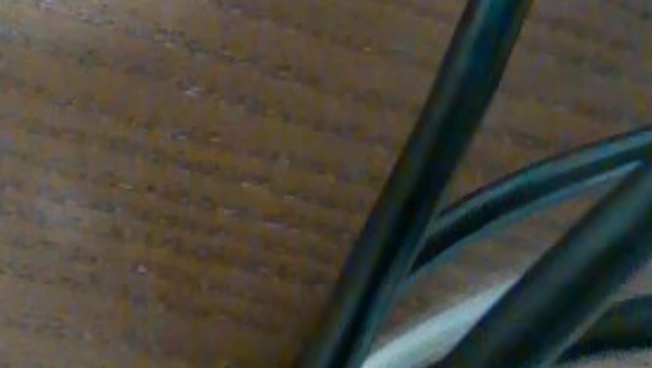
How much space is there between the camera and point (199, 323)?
8.8 centimetres

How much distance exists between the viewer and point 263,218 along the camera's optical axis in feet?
0.286

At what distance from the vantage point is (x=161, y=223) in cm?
8.5

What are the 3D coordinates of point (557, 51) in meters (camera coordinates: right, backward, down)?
(0.025, -0.089, -0.014)

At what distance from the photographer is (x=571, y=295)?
8.5cm

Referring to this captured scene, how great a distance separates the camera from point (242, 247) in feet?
0.286

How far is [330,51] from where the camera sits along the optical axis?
0.085 meters

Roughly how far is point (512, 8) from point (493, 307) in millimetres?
33

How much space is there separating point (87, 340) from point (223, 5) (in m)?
0.040

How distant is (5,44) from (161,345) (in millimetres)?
37

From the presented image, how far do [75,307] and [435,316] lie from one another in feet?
0.138

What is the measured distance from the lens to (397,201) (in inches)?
3.48

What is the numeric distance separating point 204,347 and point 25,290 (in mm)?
21

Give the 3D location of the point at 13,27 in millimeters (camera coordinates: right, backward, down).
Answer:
(-32, -80, -16)

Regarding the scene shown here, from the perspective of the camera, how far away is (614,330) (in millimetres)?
94

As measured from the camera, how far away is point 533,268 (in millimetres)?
89

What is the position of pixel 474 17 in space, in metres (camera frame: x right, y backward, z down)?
(0.016, -0.087, -0.018)
